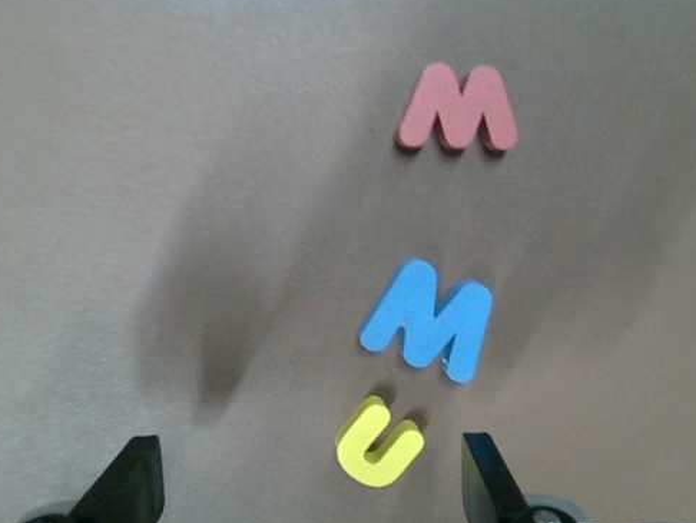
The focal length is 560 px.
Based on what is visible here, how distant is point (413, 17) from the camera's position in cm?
16.5

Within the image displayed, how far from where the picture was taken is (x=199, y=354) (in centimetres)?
17.5

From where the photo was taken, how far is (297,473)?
186 millimetres

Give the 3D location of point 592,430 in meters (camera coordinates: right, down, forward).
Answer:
(0.085, 0.059, 0.194)

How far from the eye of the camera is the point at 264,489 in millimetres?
185

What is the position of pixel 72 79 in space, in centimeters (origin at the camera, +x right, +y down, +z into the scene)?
(-8.0, -5.3, 15.8)

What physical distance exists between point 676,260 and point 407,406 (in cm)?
10.4

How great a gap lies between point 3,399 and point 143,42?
0.12 metres

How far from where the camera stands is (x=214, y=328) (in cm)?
17.4

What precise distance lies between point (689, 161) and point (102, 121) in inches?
7.35

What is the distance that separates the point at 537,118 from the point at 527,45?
2.3 cm

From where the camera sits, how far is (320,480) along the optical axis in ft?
0.61

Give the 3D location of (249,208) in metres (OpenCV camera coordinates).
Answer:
(-0.030, -0.016, 0.169)

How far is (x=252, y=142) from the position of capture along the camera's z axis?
0.544 ft

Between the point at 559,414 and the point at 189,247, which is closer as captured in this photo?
the point at 189,247

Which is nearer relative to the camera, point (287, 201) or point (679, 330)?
point (287, 201)

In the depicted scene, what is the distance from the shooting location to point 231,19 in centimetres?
15.9

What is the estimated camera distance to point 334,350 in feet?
0.59

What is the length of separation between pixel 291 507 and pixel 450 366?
0.07m

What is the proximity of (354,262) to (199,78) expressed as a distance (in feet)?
0.24

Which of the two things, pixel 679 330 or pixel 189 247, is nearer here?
pixel 189 247
